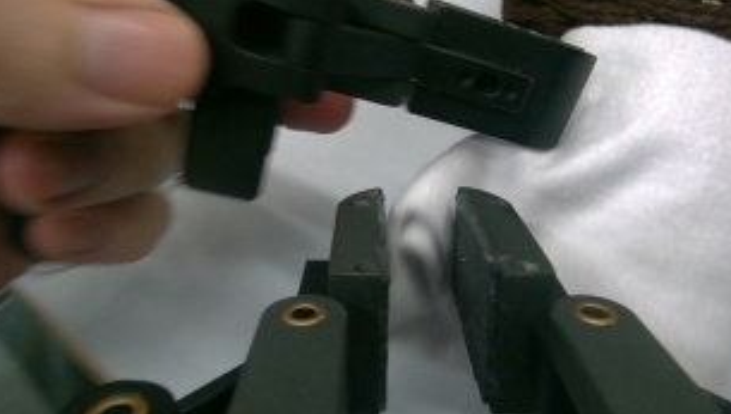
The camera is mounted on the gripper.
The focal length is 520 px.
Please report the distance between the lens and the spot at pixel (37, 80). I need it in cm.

Estimated at 6.6 cm.

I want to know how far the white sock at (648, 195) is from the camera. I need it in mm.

110 mm, roughly.

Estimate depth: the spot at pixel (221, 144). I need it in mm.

It's about 91 mm away.

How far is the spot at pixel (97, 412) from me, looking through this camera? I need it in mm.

Approximately 64 mm.

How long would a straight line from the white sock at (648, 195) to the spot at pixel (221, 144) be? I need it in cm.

About 8.8 cm.

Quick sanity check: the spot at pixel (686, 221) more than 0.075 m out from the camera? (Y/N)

Y

